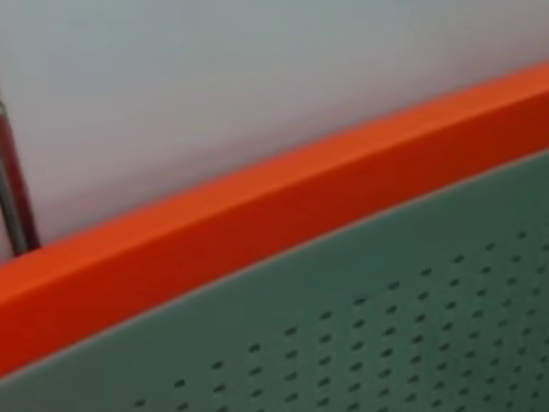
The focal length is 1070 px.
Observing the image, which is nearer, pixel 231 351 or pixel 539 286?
pixel 231 351

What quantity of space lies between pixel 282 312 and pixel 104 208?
4.9 cm

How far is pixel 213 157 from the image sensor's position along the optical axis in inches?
9.69

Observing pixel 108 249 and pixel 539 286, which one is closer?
pixel 108 249

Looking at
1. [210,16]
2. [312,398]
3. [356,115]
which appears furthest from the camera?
[312,398]

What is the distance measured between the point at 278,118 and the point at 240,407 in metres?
0.079

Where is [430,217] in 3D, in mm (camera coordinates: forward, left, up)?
(258, -38, -3)

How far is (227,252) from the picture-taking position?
234 millimetres

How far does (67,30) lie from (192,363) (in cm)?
8.8

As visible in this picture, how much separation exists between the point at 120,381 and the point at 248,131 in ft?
0.207

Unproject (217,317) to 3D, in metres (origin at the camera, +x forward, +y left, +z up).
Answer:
(0.248, 0.013, -0.025)

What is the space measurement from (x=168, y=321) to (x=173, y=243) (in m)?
0.023

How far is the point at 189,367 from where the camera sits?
0.840ft

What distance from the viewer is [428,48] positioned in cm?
24.7

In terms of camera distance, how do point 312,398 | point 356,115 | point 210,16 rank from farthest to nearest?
1. point 312,398
2. point 356,115
3. point 210,16

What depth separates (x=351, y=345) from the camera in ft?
0.927

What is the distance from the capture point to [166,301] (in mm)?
236

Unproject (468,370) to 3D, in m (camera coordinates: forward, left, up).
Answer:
(0.322, -0.059, -0.050)

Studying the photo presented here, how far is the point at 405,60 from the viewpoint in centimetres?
24.6

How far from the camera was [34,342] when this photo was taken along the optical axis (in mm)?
226

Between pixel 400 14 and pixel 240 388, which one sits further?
pixel 240 388

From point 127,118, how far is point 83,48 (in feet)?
0.072

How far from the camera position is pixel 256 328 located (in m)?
0.257
